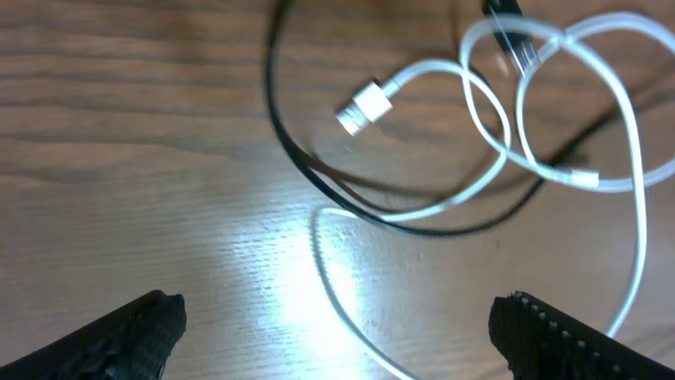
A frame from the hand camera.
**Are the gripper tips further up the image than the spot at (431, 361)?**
Yes.

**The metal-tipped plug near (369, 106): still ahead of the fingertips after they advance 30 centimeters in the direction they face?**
No.

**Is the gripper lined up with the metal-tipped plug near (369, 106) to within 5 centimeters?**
Yes.

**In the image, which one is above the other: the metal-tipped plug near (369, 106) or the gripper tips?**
The metal-tipped plug near (369, 106).

